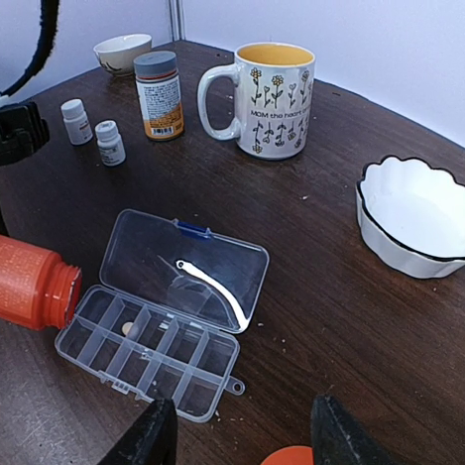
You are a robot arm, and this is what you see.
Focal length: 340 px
If a spotlight sweeping sideways lit the small white bottle at x=75, y=118 first and then the flowered mug, which way was it moving, right or left? Right
Is it untrue that the flowered mug is not left of the small white bottle at x=75, y=118? No
